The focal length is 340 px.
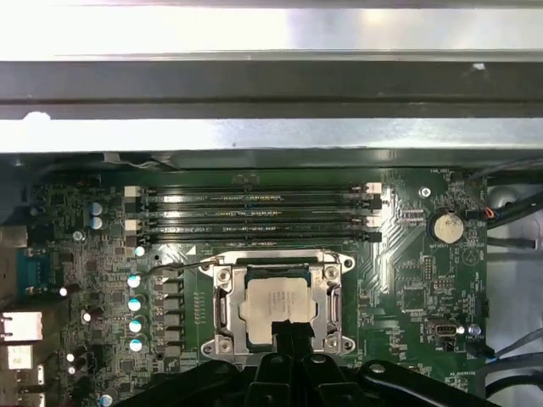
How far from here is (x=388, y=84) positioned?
0.07m

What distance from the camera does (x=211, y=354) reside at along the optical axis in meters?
0.22

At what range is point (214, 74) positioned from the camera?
71 millimetres

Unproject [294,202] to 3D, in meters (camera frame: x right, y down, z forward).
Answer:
(0.016, -0.004, 0.223)

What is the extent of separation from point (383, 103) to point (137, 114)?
53 mm

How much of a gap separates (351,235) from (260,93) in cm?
16.9

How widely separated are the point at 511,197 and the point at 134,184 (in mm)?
269

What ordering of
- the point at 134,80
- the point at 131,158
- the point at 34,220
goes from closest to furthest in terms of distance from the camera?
1. the point at 134,80
2. the point at 131,158
3. the point at 34,220

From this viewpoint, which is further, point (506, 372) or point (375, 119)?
point (506, 372)

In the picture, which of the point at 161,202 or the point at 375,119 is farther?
the point at 161,202

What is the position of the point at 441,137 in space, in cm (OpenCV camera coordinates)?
(3.8, -1.6, 7.4)

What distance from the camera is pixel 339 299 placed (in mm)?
223

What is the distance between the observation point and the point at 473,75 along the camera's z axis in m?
0.07

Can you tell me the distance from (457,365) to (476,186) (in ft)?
0.41

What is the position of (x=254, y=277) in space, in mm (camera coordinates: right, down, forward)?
(-11, 46, 219)

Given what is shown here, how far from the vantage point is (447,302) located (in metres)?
0.23

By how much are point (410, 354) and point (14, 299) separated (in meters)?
0.26

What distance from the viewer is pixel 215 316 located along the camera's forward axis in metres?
0.22

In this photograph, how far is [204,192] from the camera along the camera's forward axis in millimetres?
222

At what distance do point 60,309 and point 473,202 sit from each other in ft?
0.93

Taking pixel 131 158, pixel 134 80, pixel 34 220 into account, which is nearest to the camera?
pixel 134 80

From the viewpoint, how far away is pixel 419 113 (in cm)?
7.3
